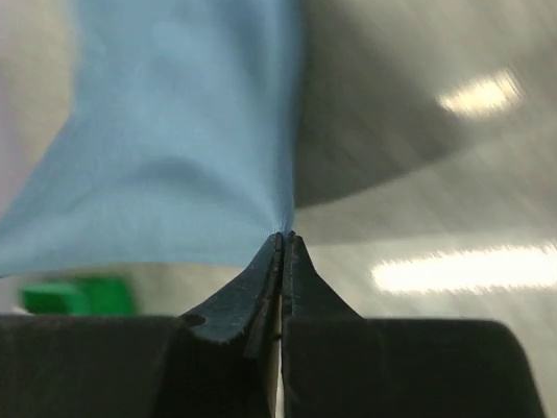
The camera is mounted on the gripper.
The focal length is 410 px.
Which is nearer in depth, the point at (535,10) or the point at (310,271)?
the point at (310,271)
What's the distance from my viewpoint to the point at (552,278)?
179 millimeters
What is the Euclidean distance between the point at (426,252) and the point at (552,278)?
61 millimeters
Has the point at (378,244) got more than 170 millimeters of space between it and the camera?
yes
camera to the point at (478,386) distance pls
30 millimeters
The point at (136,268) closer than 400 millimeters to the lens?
no
